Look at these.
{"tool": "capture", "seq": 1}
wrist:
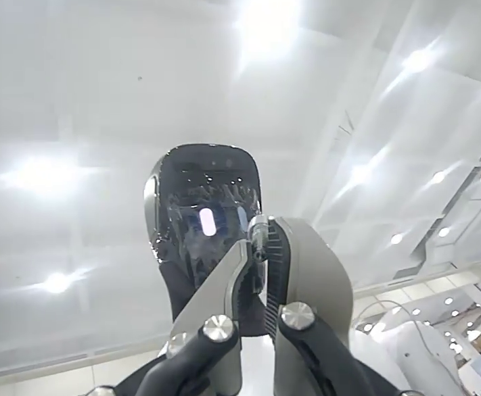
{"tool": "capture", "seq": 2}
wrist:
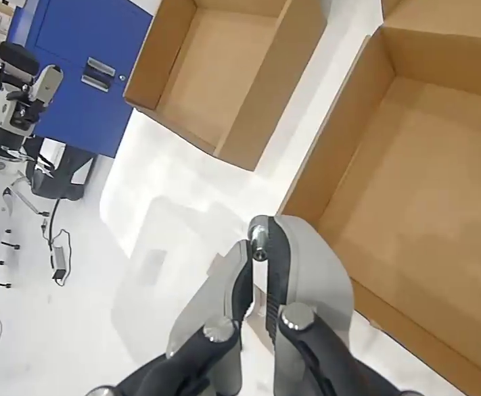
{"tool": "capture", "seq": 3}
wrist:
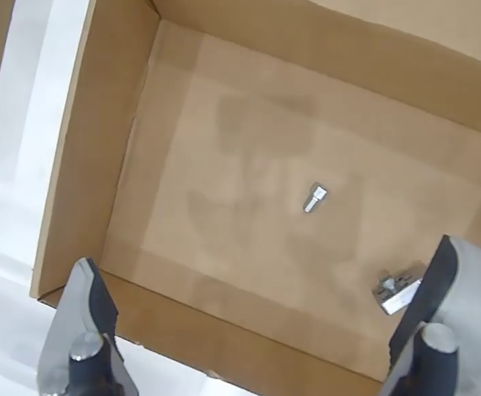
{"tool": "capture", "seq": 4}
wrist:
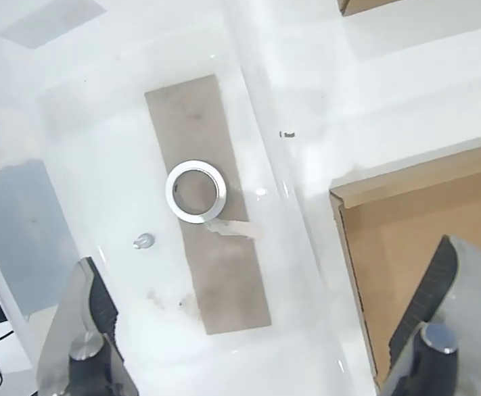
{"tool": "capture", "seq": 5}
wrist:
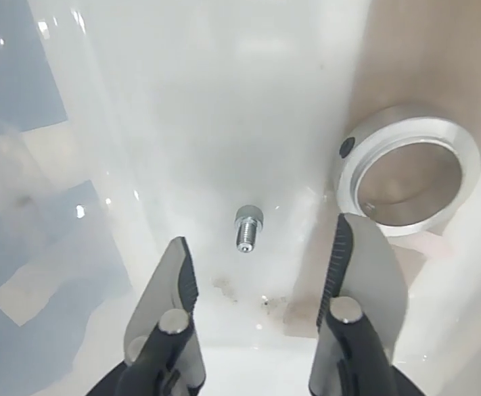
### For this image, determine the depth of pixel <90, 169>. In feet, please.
0.4 ft

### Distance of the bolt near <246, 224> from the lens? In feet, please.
0.5 ft

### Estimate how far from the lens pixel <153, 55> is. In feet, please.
0.4 ft

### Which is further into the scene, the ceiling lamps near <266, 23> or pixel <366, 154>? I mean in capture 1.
Pixel <366, 154>

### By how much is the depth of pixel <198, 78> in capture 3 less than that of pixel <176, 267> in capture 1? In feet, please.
0.6 ft

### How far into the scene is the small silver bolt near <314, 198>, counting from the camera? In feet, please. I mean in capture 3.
0.8 ft

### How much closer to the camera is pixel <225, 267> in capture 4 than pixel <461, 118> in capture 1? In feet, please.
14.6 ft

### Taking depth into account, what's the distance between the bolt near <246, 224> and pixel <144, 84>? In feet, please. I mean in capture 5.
0.2 ft

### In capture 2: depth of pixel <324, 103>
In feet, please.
1.3 ft

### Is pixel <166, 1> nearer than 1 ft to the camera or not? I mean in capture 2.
No

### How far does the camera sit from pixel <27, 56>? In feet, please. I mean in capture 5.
0.4 ft

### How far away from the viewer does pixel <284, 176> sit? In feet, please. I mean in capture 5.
0.4 ft

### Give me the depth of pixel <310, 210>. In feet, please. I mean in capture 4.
0.9 ft

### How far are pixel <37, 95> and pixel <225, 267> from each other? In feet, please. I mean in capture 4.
0.7 ft

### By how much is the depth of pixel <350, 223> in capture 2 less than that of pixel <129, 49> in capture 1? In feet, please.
9.2 ft

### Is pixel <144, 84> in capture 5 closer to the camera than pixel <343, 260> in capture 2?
Yes

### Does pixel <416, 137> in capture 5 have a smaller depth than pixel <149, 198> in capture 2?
Yes

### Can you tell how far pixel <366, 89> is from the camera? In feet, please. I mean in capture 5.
0.4 ft

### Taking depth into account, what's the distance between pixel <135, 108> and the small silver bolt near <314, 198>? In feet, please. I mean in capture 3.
0.5 ft

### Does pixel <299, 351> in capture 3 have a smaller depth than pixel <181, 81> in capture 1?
Yes

